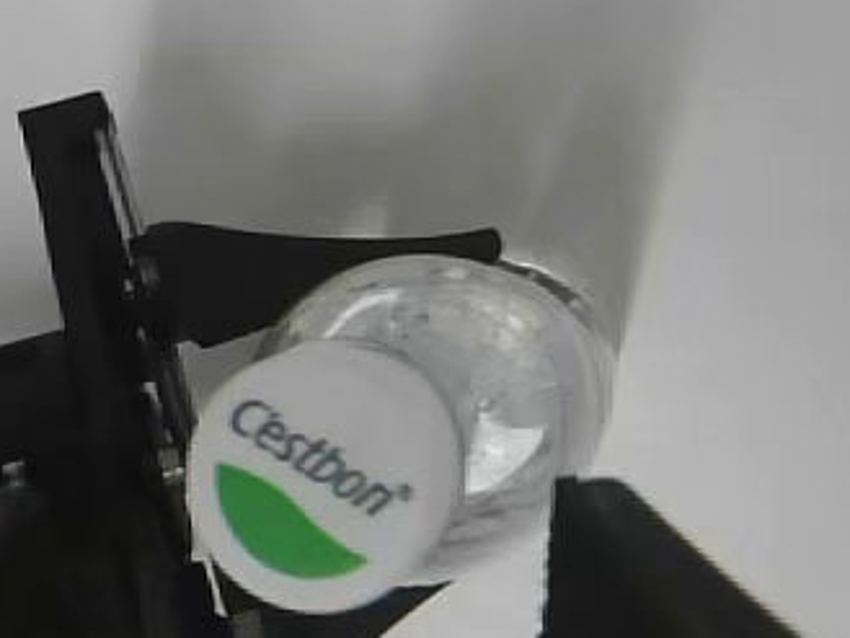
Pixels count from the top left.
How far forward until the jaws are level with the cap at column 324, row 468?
approx. 33 mm
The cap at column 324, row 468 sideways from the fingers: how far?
right by 4 mm
